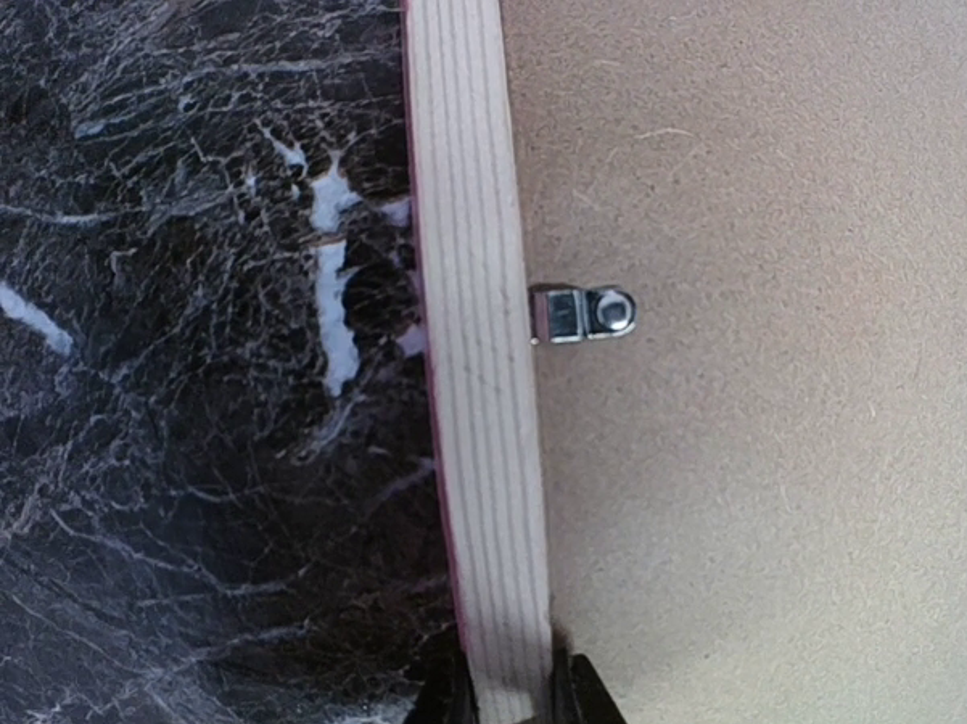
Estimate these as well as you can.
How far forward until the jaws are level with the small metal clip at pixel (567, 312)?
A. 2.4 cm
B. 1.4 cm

A.

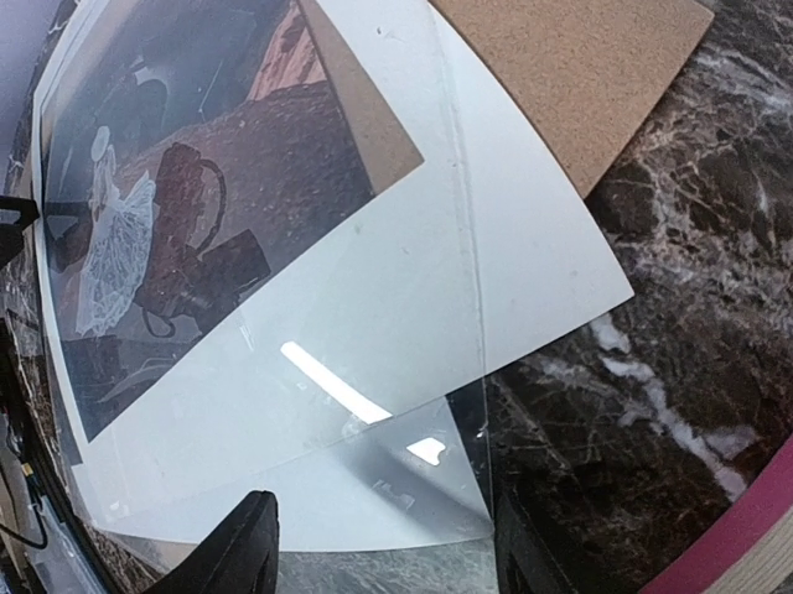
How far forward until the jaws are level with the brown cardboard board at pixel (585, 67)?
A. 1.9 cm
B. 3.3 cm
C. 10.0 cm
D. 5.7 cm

B.

